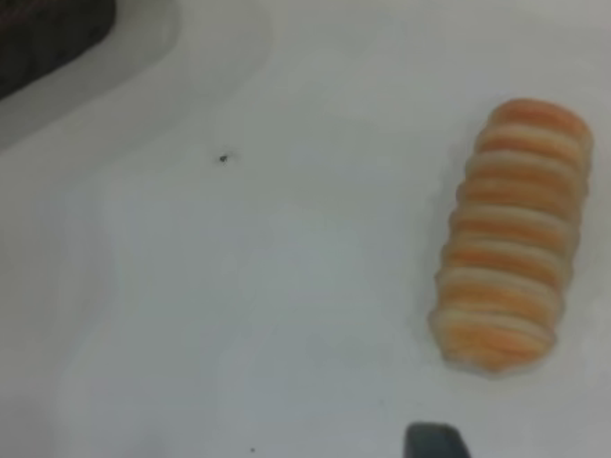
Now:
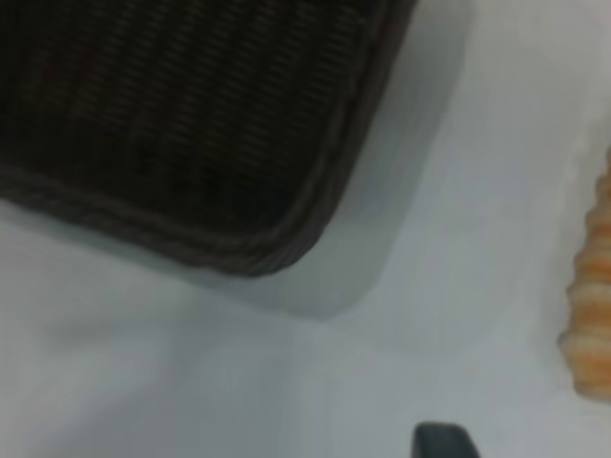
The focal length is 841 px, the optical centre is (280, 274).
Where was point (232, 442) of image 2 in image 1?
[136, 418]
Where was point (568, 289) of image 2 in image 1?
[436, 275]
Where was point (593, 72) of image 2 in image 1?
[453, 103]
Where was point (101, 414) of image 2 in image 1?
[7, 397]
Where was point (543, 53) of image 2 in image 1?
[413, 85]
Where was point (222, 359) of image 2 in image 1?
[128, 343]
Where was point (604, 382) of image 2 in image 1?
[466, 348]
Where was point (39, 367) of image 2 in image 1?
out of view
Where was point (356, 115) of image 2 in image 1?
moved
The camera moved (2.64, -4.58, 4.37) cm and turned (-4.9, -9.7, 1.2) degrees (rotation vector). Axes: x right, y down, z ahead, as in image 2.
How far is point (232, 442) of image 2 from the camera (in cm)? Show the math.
Match in image 1: (136, 418)
Lens distortion: small
Corrected for the turn = (136, 418) rotated by (4.9, 9.7, -1.2) degrees = (283, 345)
Disparity in y = 345 − 442 = -97 px
Pixels from centre = 345 − 274 = 71 px
Depth = (focal length × move down − pixels from centre × move ahead) ÷ disparity = (841 × (-4.58) − 71 × 4.37) ÷ (-97) = (-3851.78 − 310.27) ÷ (-97) = -4162.05 ÷ (-97) = 42.9 cm
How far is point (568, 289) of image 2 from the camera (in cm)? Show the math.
Match in image 1: (436, 275)
Lens distortion: small
Corrected for the turn = (436, 275) rotated by (4.9, 9.7, -1.2) degrees = (590, 196)
Disparity in y = 196 − 289 = -93 px
Pixels from centre = 196 − 274 = -78 px
Depth = (focal length × move down − pixels from centre × move ahead) ÷ disparity = (841 × (-4.58) − (-78) × 4.37) ÷ (-93) = (-3851.78 − (-340.86)) ÷ (-93) = -3510.92 ÷ (-93) = 37.8 cm
